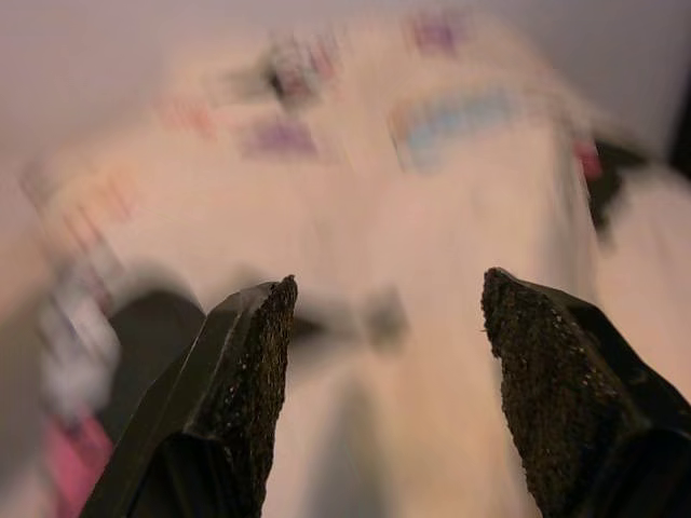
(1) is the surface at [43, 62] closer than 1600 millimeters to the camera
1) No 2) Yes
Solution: 2)
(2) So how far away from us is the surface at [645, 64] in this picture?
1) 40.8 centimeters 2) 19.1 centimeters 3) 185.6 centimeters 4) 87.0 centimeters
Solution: 4)
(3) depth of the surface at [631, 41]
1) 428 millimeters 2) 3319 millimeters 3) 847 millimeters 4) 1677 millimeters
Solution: 3)
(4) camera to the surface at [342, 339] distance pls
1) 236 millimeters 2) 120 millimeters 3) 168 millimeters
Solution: 1)
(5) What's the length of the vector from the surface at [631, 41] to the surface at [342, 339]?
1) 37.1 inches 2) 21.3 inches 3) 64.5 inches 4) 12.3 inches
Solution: 1)
